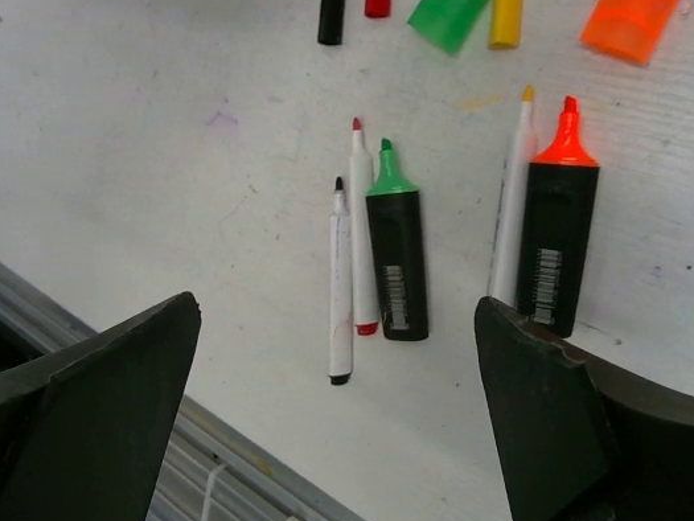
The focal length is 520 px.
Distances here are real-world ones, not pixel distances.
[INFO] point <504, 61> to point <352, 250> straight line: 11.6 cm
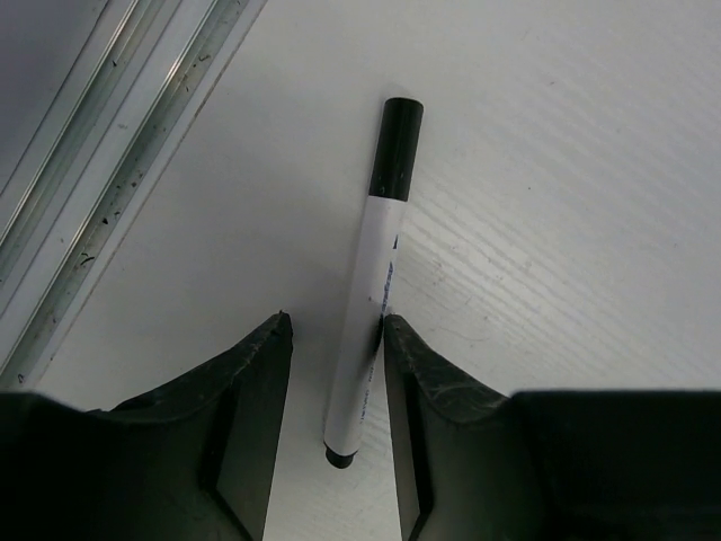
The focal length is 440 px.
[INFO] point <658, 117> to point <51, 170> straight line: 20.3 cm
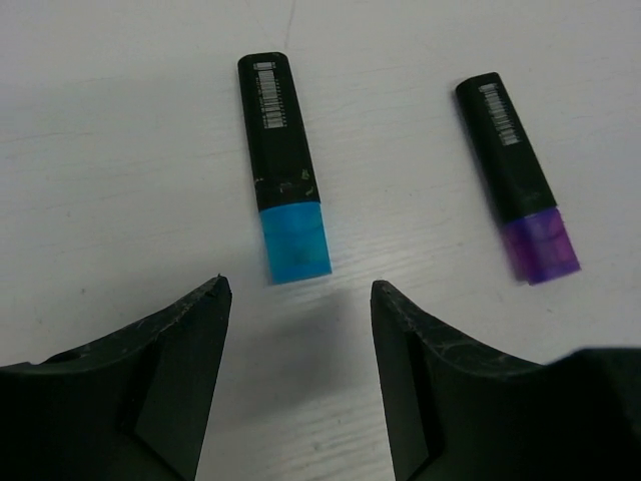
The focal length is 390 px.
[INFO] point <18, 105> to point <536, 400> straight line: 21.8 cm
